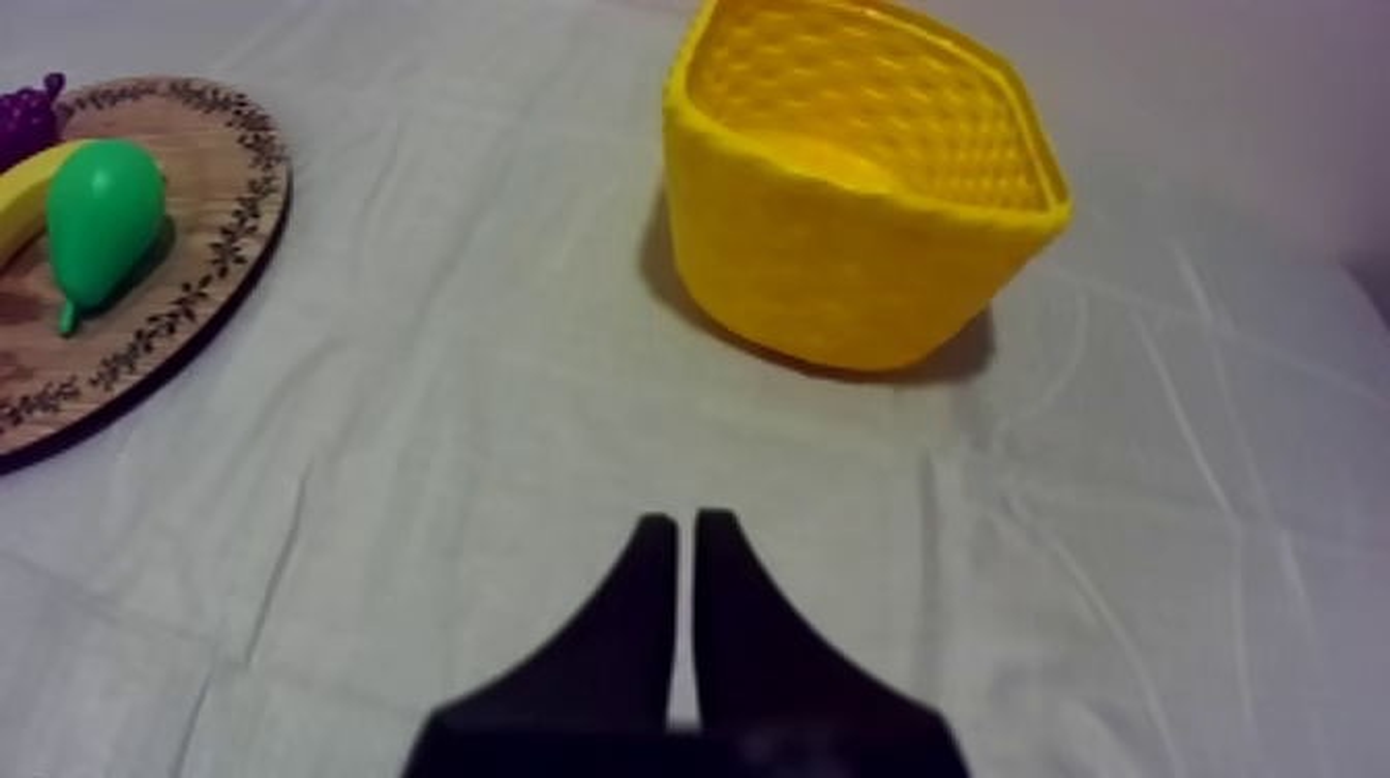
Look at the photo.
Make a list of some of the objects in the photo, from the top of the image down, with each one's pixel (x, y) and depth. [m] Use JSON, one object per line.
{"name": "round wooden tray", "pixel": [224, 162], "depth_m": 0.364}
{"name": "yellow plastic basket", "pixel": [851, 183], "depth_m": 0.282}
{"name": "green toy pear", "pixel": [106, 201], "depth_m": 0.277}

